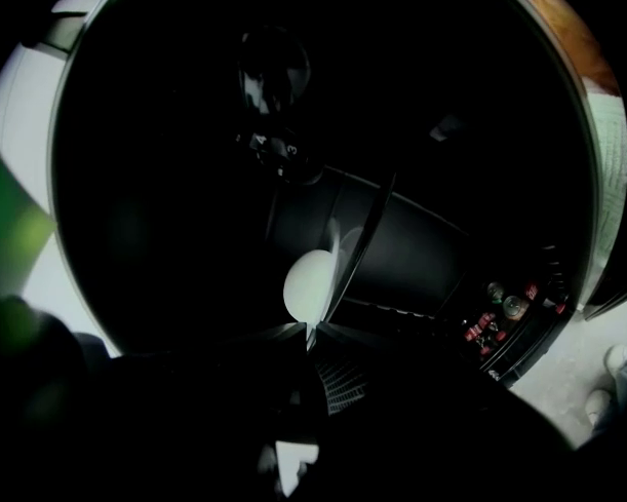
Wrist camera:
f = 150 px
Depth reading at pixel x=448, y=295, in mm?
=> 373 mm
How far from the camera would you say pixel x=420, y=209 is, in mm?
=> 294 mm
Where along the depth axis is pixel x=403, y=228, counting from the camera, in mm?
=> 307 mm
Looking at this photo, is pixel x=448, y=293 farther from the camera than pixel x=354, y=215? (yes/no)
=> yes
